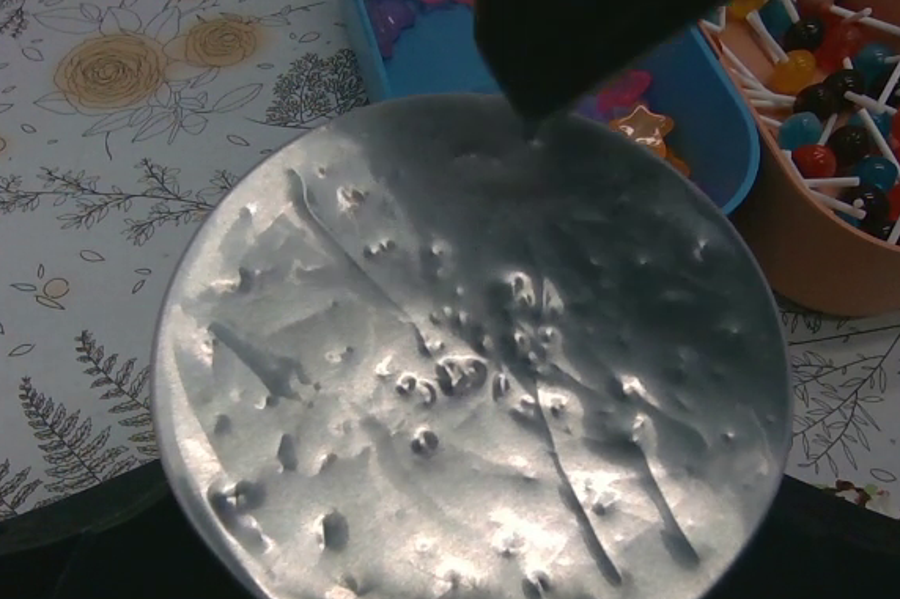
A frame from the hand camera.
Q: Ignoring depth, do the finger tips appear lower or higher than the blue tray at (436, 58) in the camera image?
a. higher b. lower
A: b. lower
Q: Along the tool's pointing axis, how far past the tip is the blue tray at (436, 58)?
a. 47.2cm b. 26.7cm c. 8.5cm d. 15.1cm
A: d. 15.1cm
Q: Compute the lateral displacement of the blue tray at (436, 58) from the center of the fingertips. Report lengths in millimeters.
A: 12mm to the left.
